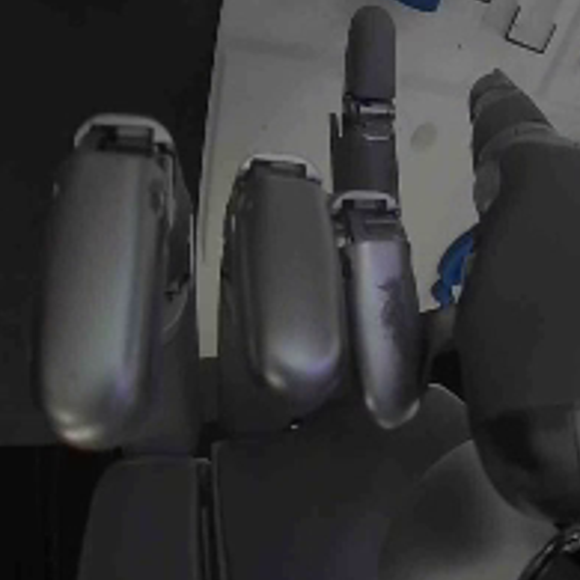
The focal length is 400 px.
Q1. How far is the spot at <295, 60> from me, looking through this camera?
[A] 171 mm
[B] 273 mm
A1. A

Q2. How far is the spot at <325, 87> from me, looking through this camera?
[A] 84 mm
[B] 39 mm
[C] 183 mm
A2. C

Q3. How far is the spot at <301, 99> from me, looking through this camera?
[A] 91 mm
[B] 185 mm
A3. B

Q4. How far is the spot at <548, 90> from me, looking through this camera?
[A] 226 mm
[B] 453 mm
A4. A

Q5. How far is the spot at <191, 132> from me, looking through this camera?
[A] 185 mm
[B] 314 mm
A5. A

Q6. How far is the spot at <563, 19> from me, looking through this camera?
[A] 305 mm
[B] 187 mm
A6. B

